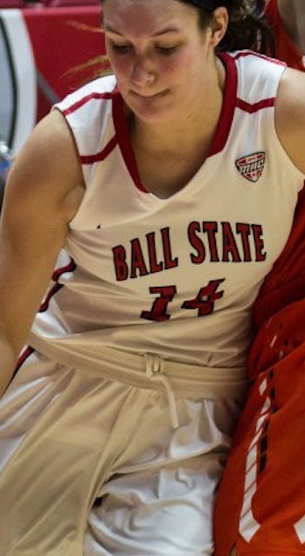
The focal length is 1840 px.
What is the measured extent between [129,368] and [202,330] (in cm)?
14

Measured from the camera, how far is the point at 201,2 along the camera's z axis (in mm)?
2855

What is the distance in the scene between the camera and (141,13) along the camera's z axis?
2784 millimetres

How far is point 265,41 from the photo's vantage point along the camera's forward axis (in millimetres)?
3130

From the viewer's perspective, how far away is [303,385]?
2887mm

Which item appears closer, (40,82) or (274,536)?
(274,536)

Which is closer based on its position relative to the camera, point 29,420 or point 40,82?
point 29,420

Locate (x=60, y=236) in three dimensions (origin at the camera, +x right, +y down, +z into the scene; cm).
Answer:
(-15, -7, 292)

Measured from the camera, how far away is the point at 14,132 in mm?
8913

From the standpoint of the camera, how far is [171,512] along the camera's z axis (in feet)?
9.74

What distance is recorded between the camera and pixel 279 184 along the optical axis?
291 centimetres

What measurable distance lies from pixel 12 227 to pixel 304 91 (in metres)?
0.50

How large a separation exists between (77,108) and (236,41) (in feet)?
1.16

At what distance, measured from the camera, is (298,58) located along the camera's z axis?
308 cm

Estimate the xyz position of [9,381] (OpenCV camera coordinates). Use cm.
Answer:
(-23, 17, 298)

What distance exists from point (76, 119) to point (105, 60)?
20 cm

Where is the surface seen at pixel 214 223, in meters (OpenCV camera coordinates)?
(0.10, -0.09, 2.91)

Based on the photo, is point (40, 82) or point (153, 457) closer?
point (153, 457)

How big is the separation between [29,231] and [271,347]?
442 millimetres

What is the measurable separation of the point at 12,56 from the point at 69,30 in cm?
33

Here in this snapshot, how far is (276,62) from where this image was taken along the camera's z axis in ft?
9.69
